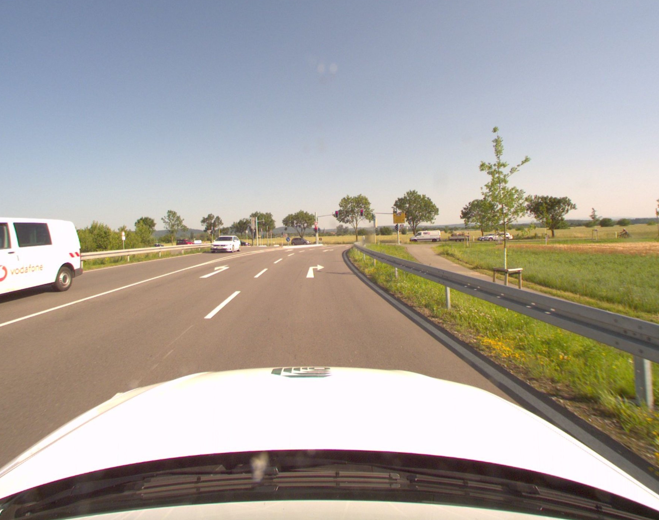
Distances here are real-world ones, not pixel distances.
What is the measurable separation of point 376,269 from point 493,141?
5.83 m

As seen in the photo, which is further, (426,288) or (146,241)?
(146,241)

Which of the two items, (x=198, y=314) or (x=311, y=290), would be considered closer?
(x=198, y=314)

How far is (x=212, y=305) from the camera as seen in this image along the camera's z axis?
297 inches

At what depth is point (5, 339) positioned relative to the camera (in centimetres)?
499

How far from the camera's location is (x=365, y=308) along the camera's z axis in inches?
287

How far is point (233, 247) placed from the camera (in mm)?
29724

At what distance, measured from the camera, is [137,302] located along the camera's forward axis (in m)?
7.71

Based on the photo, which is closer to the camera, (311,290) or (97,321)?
(97,321)

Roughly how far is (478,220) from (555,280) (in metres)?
13.5

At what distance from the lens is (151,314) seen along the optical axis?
6.67m

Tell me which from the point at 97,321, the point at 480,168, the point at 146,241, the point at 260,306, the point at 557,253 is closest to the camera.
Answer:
the point at 97,321

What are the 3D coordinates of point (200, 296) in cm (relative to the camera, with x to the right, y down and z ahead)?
(-310, 86, 842)

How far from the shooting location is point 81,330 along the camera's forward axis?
5517mm

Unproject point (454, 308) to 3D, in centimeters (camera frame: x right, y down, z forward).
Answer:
(225, 85, 698)

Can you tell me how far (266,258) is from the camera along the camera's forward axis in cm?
2136

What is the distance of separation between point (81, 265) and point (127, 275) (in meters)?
3.18

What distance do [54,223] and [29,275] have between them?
5.49 ft

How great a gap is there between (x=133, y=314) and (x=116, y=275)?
751 cm

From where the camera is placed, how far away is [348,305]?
7.58 meters

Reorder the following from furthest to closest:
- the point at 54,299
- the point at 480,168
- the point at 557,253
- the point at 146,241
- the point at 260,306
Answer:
the point at 146,241 > the point at 557,253 > the point at 480,168 > the point at 54,299 > the point at 260,306

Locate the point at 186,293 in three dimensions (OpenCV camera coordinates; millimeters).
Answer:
(-3688, 847, 9008)

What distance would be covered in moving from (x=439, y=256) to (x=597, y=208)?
105 feet
